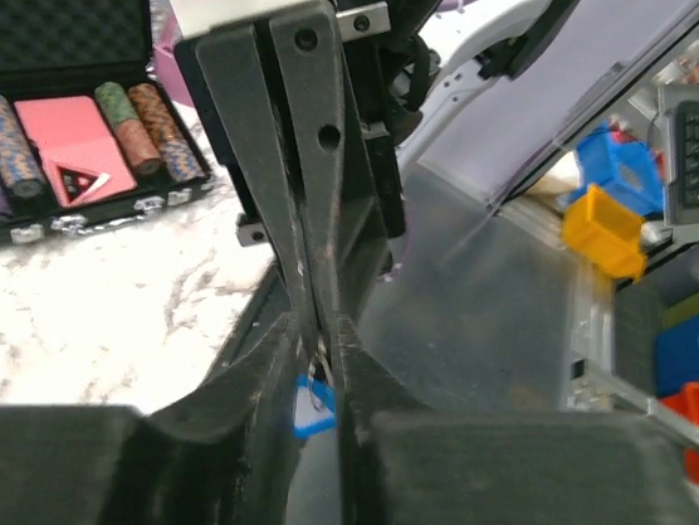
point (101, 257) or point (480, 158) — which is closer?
point (101, 257)

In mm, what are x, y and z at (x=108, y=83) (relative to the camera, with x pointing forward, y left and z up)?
(668, 333, 247)

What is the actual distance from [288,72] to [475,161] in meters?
0.81

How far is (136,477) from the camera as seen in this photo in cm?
3.9

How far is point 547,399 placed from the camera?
0.79 m

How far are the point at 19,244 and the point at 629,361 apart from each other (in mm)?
2317

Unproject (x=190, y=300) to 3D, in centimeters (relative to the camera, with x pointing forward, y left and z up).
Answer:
(61.3, 20.0, -4.7)

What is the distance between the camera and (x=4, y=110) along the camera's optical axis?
580 mm

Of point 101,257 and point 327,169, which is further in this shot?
point 101,257

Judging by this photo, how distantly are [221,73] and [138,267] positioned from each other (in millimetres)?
491

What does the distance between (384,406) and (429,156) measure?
90.9 cm

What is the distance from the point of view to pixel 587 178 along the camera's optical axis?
3.455 feet

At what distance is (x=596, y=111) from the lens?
2.529 feet

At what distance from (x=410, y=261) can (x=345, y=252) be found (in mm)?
634

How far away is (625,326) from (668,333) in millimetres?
191

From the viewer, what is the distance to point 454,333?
2.533 ft

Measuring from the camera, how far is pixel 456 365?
29.21 inches

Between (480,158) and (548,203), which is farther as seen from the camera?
(548,203)

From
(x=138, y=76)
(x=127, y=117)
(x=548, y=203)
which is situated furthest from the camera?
(x=548, y=203)

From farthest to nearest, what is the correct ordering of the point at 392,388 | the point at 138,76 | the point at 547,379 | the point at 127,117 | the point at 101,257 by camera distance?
1. the point at 547,379
2. the point at 138,76
3. the point at 127,117
4. the point at 101,257
5. the point at 392,388

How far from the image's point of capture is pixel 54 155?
0.60 metres

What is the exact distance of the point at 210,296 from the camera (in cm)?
62.8

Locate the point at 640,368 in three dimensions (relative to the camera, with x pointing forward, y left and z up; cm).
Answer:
(217.9, -127.9, -46.4)
